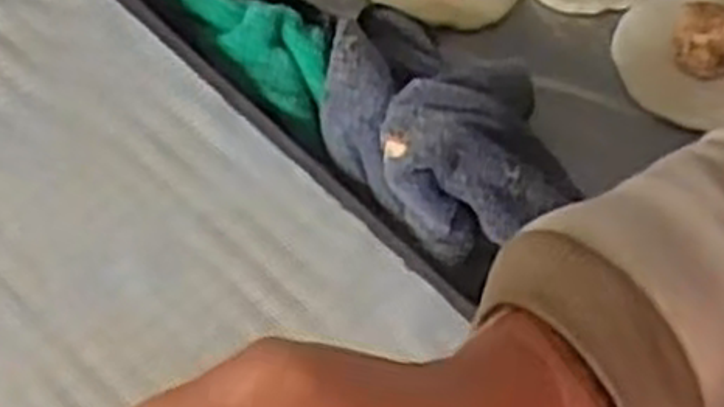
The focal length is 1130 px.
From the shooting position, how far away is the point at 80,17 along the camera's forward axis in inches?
22.02

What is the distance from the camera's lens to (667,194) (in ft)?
1.03

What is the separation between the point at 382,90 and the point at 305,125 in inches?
1.59

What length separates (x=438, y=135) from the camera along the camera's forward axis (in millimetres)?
490

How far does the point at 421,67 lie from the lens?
565mm

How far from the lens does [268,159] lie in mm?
522

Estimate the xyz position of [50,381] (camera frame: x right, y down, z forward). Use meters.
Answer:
(-0.130, 0.074, 0.460)

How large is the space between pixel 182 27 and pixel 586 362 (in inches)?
14.13

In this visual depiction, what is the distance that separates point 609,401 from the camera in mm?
280

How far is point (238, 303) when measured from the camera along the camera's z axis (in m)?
0.49

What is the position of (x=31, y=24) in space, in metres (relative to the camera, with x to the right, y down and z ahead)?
(-0.163, -0.088, 0.557)

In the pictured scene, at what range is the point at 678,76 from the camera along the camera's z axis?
1.947 ft

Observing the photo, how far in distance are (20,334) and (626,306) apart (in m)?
0.28

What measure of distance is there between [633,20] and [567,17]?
0.03 meters

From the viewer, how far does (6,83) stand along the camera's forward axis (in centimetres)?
53.7

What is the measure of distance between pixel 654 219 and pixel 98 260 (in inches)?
10.65

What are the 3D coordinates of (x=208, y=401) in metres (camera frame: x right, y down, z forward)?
(-0.034, 0.044, 0.245)

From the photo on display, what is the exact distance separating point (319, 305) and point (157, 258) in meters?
0.07
